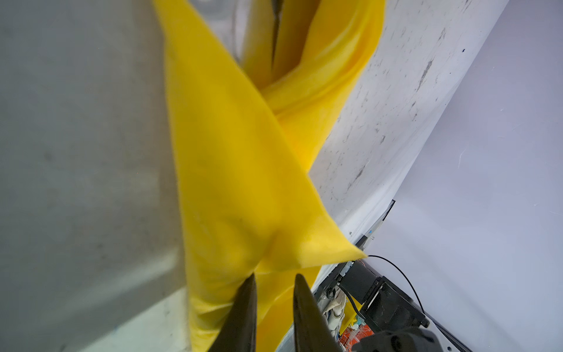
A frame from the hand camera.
Give the depth of the surface at column 78, row 75 relative to the camera.
[A] 34 mm
[B] 18 mm
[C] 65 mm
[D] 124 mm
=> [A] 34 mm
Give the depth of the surface at column 320, row 292 relative to the camera.
[A] 671 mm
[B] 115 mm
[C] 373 mm
[D] 208 mm
=> [C] 373 mm
Give the depth of the surface at column 469, row 101 relative to the camera.
[A] 785 mm
[B] 258 mm
[C] 450 mm
=> [C] 450 mm
Give the depth of the surface at column 472, row 102 relative to the camera.
[A] 1605 mm
[B] 447 mm
[C] 847 mm
=> [B] 447 mm
